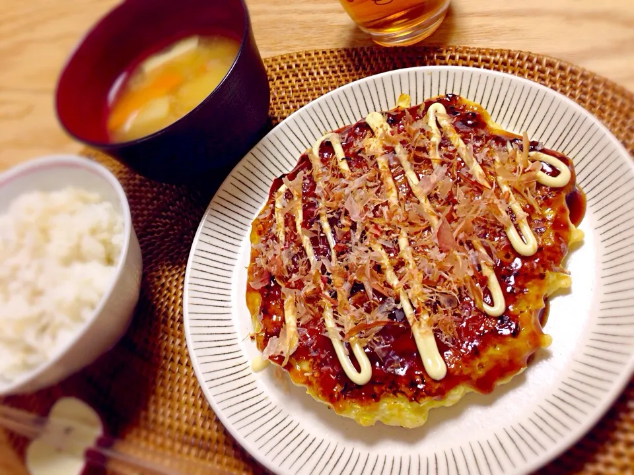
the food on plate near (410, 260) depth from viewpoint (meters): 0.33
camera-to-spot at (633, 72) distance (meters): 0.37
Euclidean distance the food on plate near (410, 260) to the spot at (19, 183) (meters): 0.23
